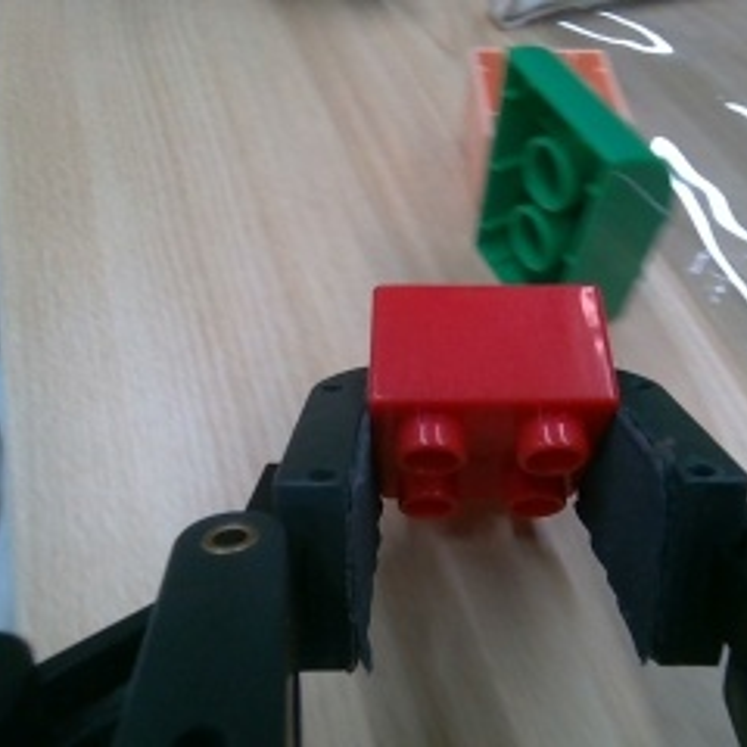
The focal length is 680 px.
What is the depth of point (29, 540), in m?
0.114
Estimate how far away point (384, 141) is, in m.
0.172
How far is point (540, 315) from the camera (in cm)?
8.6
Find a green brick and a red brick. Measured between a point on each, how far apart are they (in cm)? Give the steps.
Green brick: at (564, 175), depth ≈ 11.3 cm
Red brick: at (490, 390), depth ≈ 7.9 cm
Gap across the image ≈ 3.9 cm
Depth gap = 11.3 − 7.9 = 3.4 cm
Straight-line distance = √(gap across the image² + depth gap²) = √(3.9² + 3.4²) = 5.2 cm
